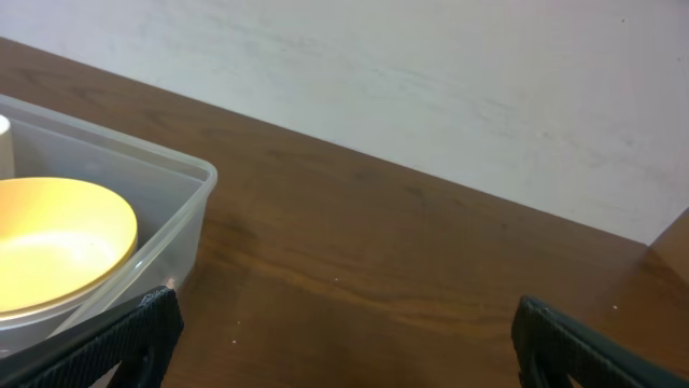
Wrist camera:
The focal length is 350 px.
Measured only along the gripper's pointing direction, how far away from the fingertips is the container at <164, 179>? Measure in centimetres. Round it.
18
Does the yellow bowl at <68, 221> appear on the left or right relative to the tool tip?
left
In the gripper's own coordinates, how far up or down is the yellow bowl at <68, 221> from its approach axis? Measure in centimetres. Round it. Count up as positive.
-5
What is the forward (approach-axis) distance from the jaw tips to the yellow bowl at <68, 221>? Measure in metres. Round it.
0.14
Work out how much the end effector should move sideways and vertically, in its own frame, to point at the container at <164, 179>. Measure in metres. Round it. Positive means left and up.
(0.14, -0.03)
